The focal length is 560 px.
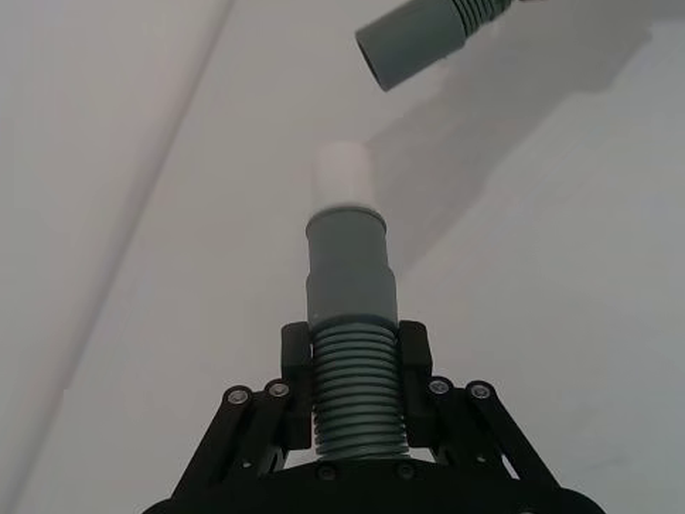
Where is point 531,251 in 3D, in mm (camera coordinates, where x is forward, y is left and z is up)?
(204, -69, 2)

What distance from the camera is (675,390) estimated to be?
16.5cm

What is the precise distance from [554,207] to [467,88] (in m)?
0.08

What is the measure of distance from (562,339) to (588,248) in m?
0.04

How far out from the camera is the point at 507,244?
0.21 m

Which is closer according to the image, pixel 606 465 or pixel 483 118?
pixel 606 465

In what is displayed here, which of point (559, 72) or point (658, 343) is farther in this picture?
point (559, 72)

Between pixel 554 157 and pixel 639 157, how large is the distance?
0.03m

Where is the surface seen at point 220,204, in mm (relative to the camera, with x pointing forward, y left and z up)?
(279, 61, 26)

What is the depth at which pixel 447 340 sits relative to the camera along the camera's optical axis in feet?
0.65

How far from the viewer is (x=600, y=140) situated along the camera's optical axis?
0.718 ft

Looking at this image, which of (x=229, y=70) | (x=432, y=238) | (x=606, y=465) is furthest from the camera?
(x=229, y=70)

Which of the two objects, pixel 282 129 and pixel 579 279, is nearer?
pixel 579 279

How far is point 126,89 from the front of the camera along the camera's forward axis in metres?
0.38

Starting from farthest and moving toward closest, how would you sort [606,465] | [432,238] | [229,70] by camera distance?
[229,70] → [432,238] → [606,465]

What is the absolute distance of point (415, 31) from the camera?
0.18 meters

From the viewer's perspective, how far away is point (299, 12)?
33.9 cm

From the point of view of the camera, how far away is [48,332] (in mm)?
285

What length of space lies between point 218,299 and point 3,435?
0.13 metres

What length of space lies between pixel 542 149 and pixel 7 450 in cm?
27.9

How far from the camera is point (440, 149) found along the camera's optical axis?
24.5 centimetres

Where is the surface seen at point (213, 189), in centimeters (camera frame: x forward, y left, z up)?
(28.6, 6.6, 3.5)
